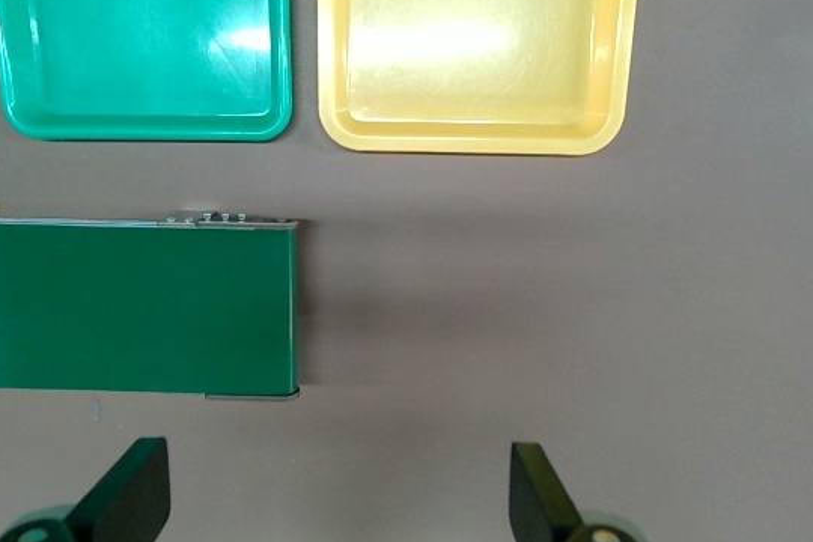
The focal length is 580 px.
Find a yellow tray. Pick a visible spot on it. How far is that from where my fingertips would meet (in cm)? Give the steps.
Where the fingertips would meet: at (344, 457), depth ≈ 16.4 cm
Yellow tray: at (478, 17), depth ≈ 51.1 cm
Ahead = object depth - fingertip depth = 51.1 - 16.4 = 34.7 cm
Right of the fingertips ≈ 9.4 cm
Down from the fingertips ≈ -26.0 cm
Distance = sqrt(ahead^2 + right^2 + down^2) = sqrt(34.7^2 + 9.4^2 + (-26.0)^2) = 44.4 cm
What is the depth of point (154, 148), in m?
0.537
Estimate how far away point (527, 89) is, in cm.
52.4
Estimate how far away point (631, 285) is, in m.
0.565
